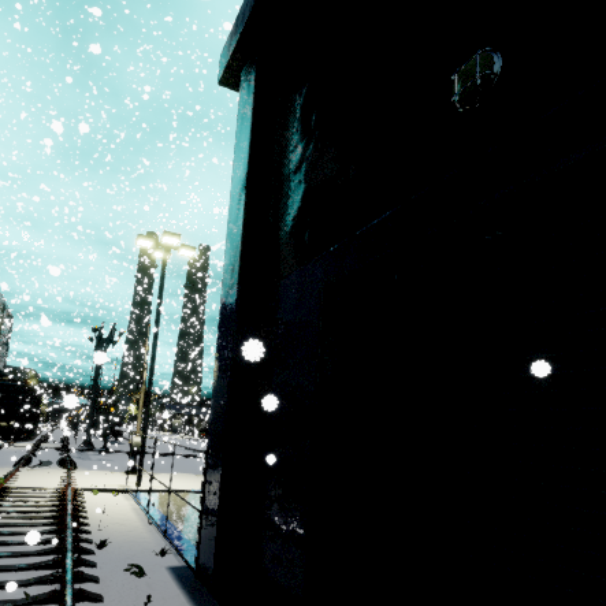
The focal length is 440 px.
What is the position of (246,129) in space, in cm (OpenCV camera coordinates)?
(-115, -328, 880)

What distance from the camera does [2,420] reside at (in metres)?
32.5

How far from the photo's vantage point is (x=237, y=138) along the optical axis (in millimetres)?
9301

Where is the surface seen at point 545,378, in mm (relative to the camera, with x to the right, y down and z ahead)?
(1802, 590, 3492)

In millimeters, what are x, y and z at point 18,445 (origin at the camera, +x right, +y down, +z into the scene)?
(-21252, 10509, 29392)

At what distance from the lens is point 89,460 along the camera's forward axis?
84.9 ft

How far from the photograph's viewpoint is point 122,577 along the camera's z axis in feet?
20.9

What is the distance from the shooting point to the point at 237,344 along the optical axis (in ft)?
24.2

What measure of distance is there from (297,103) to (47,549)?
9.05 m

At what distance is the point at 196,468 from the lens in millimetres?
26553

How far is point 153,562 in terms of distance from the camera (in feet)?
24.2

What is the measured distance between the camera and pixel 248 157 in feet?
27.6

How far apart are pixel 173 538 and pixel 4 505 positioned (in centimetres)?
501

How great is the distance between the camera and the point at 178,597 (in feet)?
19.6
